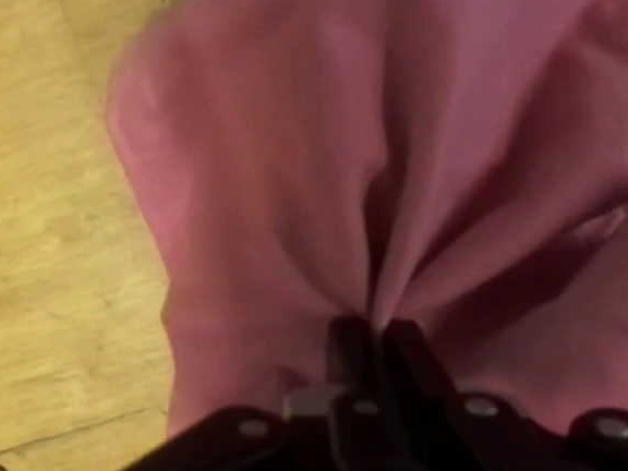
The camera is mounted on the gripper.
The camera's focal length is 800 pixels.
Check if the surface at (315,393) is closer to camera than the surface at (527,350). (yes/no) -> Yes.
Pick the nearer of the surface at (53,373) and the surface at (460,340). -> Comparing the surface at (53,373) and the surface at (460,340), the smaller distance from the camera belongs to the surface at (460,340).
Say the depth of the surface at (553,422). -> The surface at (553,422) appears at a camera distance of 0.159 m.
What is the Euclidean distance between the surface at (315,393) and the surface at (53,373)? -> The straight-line distance between the surface at (315,393) and the surface at (53,373) is 0.125 m.
